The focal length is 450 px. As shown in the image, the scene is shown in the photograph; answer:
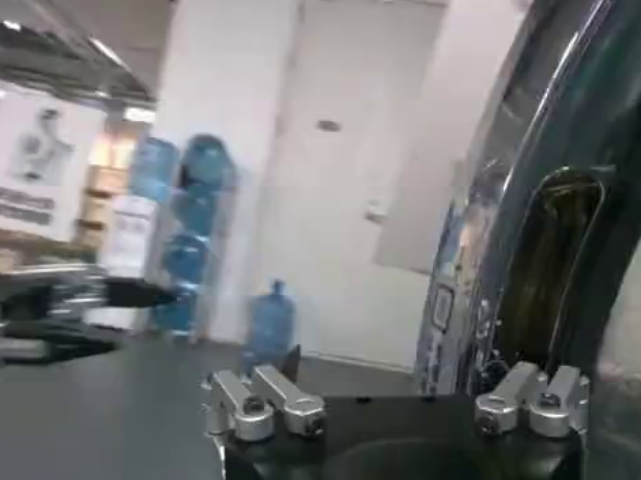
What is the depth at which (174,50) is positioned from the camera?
10.210 feet

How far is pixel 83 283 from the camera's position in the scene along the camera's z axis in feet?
1.081

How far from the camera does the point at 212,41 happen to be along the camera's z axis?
309.5cm

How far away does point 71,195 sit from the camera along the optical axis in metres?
3.025

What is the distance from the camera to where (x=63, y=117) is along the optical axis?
2.968 metres

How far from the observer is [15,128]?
2.939 meters

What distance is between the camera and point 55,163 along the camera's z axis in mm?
2990

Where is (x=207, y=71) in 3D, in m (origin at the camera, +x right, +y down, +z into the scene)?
(-0.750, -1.132, 3.081)

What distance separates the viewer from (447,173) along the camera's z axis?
1.339m

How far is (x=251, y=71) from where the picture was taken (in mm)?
3065
